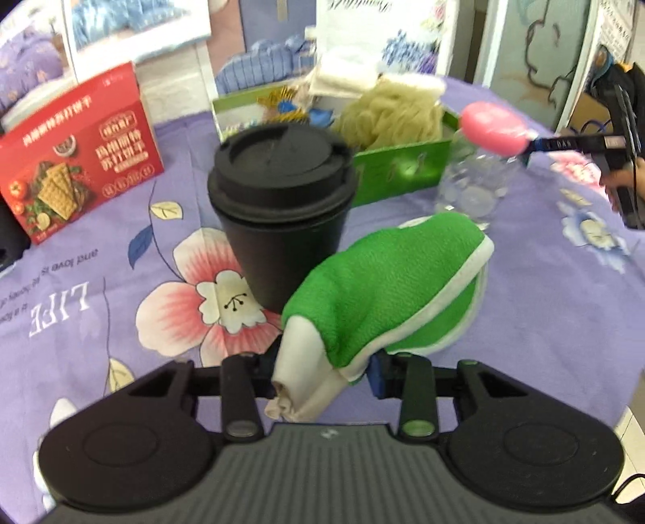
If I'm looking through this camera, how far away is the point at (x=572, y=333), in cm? 20.8 centimeters
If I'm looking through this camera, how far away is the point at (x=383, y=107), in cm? 25.7 centimeters
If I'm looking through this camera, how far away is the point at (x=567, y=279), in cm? 24.9 centimeters
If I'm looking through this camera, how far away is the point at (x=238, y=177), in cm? 13.8 centimeters
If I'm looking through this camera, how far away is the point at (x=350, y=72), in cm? 30.7 centimeters
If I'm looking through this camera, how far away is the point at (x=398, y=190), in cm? 31.7 centimeters
